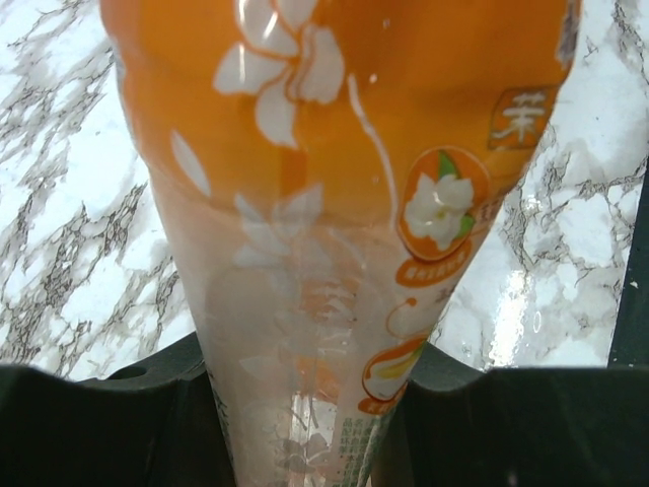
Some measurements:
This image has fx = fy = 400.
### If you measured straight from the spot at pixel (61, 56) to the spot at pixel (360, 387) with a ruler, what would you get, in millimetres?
504 mm.

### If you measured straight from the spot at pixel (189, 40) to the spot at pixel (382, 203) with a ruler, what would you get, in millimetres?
31 mm.

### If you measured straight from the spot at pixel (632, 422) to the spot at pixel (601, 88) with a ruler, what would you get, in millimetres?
397 mm.

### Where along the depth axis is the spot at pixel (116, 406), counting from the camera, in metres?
0.05 m.

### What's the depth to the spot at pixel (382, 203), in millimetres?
52 mm.

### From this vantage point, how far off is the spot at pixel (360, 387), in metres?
0.07 m.

